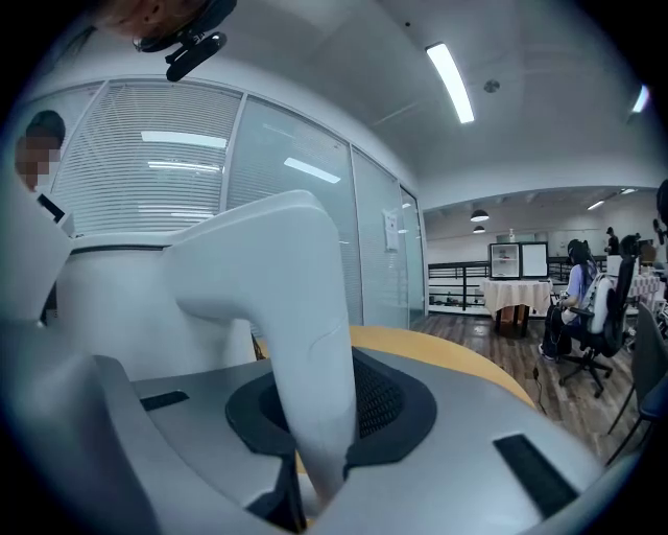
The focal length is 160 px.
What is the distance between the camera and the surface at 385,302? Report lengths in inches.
That's 67.6 in.
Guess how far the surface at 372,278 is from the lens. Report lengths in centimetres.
I'd estimate 153.5 cm.
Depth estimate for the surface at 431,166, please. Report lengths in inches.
The surface at 431,166 sits about 99.4 in away.
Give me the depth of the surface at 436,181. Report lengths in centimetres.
It's 250.5 cm away.
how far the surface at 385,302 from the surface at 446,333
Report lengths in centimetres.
Around 119.3 cm.
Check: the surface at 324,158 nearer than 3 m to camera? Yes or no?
Yes
